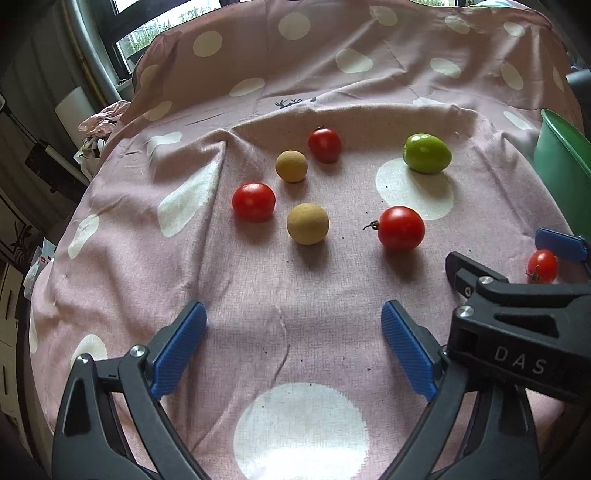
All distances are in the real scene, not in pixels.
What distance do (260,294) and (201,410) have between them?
75mm

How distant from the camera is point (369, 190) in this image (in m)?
0.163

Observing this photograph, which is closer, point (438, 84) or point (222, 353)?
point (222, 353)

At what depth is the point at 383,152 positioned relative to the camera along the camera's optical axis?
0.184 m

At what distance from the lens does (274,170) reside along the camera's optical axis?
0.191 metres

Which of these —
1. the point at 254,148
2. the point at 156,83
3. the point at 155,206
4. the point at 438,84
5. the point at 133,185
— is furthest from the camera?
the point at 156,83

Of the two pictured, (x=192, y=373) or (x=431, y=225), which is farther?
(x=431, y=225)

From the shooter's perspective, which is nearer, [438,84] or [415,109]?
[415,109]

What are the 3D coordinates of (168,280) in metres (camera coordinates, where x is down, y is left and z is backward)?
(0.023, 0.075, -0.117)

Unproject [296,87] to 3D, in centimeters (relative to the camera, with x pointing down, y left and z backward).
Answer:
(-23.5, 0.0, -28.8)

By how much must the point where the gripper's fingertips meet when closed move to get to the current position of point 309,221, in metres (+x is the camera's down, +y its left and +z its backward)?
(-0.046, -0.008, -0.001)

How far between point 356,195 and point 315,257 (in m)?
0.060

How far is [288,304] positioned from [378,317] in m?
0.050

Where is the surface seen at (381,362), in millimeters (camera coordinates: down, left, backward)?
(61, -43, -97)

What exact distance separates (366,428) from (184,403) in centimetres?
9.2

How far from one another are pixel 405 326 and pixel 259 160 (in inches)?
6.74

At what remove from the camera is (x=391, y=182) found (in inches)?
6.47

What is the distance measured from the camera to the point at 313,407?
0.090m

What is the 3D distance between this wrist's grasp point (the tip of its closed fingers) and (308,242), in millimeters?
36

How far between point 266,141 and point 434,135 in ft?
0.542

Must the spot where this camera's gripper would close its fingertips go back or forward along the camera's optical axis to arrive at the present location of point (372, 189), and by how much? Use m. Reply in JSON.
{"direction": "forward", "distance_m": 0.033}

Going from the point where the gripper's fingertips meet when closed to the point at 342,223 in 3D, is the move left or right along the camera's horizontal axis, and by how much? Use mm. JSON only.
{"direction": "right", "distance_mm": 31}

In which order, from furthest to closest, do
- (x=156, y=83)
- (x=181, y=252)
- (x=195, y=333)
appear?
(x=156, y=83) > (x=181, y=252) > (x=195, y=333)

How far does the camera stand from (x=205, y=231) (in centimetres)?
13.2

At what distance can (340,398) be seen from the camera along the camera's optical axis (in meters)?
0.091

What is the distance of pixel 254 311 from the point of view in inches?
4.82

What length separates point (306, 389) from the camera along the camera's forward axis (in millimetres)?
96
